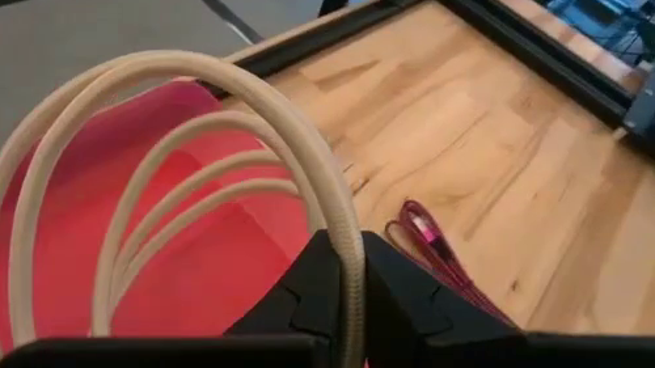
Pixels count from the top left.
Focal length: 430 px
Depth reading at the spot at pixel x=476, y=109? No need to be exact. Don't use digits.
Answer: Fifty centimetres.
What's the depth of the spot at pixel x=45, y=75 in this frame? No need to be exact. Don't use digits.
Answer: One hundred forty-one centimetres.
For this image, is the camera closer to the spot at pixel x=92, y=271 or not, when compared with the spot at pixel x=612, y=98?
Answer: Yes.
camera to the spot at pixel x=291, y=56 distance pls
No need to be exact. Don't use digits.
Answer: Forty-four centimetres.
I'd like to know the distance between the spot at pixel x=612, y=98 and the spot at pixel x=476, y=109. No need to be exact. Don't use digits.
Answer: Twenty-three centimetres.
Camera distance of the spot at pixel x=207, y=325? No need to be exact. Don't use digits.
Answer: Twenty-eight centimetres.
